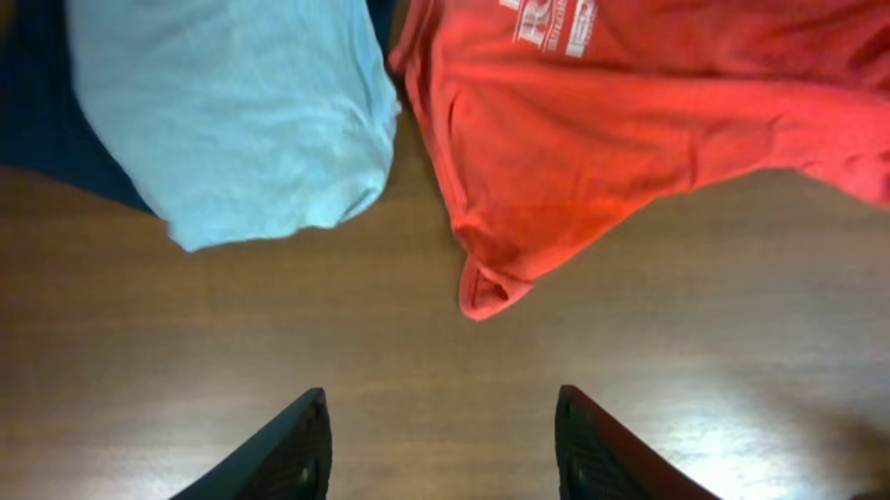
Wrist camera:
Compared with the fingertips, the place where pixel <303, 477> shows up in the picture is lower.
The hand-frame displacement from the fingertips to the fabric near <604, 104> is 5.5 inches right, 0.5 inches up and 13.8 inches forward.
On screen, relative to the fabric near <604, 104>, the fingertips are lower.
